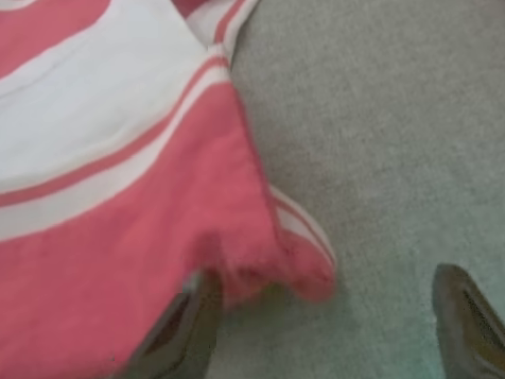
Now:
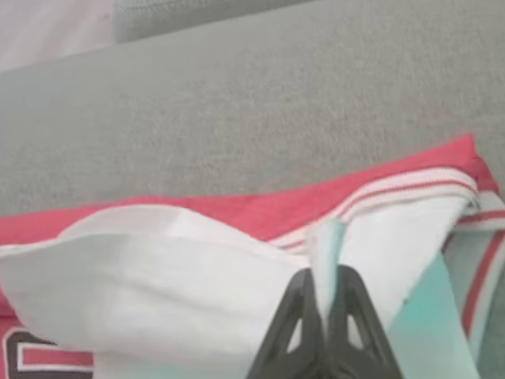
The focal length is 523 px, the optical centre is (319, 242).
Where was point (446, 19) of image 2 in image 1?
out of view
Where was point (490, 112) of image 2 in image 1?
out of view
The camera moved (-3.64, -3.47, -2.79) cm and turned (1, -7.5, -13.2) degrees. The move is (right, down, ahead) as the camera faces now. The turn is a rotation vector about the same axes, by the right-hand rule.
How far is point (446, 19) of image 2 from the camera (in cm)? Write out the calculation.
In image 1: out of view, so can't triangulate
Depth by eye ≈ 29.4 cm
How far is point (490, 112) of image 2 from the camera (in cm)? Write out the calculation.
In image 1: out of view, so can't triangulate
Depth by eye ≈ 23.1 cm
